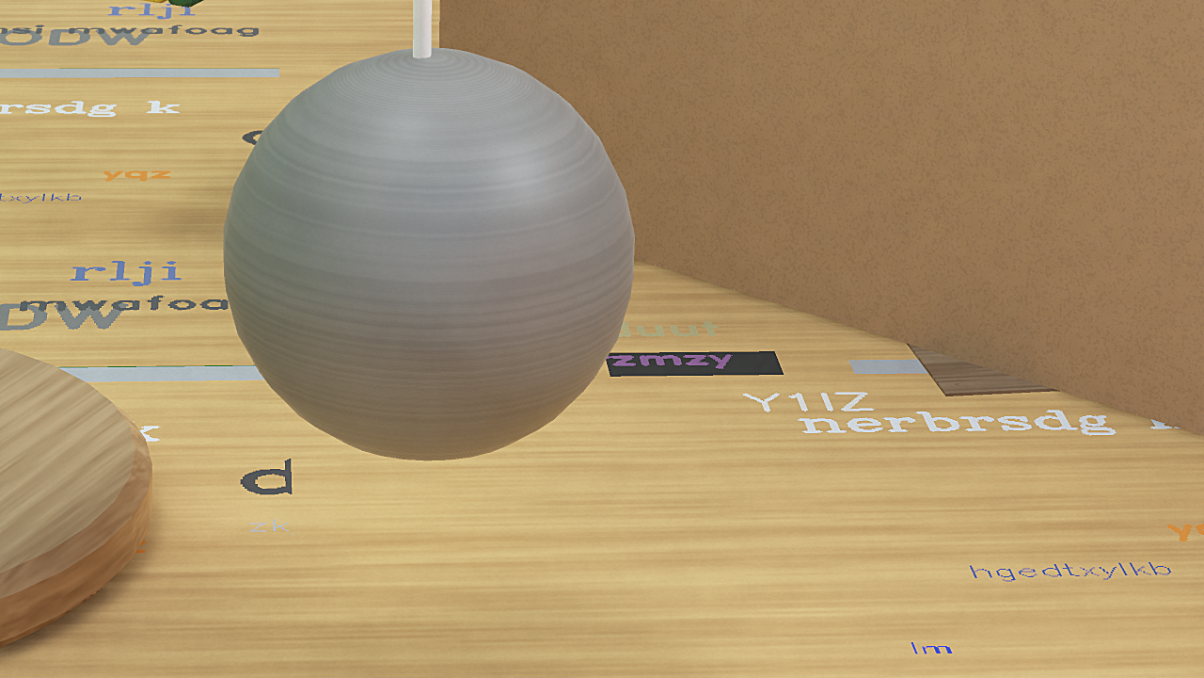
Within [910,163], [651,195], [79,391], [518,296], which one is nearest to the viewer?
[518,296]

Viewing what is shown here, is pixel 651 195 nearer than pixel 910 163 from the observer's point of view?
No

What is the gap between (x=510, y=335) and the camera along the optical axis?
0.50 meters

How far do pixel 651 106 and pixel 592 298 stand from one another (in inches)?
8.84

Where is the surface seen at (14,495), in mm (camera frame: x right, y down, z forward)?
(-105, 28, 583)

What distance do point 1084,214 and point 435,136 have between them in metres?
0.20

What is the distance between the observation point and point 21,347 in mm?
685

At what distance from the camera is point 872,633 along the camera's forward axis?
1.883 feet

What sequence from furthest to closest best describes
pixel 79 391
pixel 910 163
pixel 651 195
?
pixel 651 195, pixel 910 163, pixel 79 391

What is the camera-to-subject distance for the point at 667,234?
0.73m

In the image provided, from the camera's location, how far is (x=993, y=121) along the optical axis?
671 mm

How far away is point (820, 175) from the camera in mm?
703

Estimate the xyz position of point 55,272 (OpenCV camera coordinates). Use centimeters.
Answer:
(-12.2, -1.5, 72.6)

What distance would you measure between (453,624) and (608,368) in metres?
0.12

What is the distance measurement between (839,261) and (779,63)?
0.04m

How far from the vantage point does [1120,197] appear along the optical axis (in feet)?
2.15

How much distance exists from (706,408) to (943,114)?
80 mm

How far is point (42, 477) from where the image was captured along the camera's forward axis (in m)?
0.59

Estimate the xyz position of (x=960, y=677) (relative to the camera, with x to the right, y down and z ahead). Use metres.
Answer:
(0.062, 0.058, 0.559)

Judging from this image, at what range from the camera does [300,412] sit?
52.1 centimetres

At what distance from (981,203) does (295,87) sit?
0.801 ft

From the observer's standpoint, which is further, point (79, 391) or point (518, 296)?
point (79, 391)
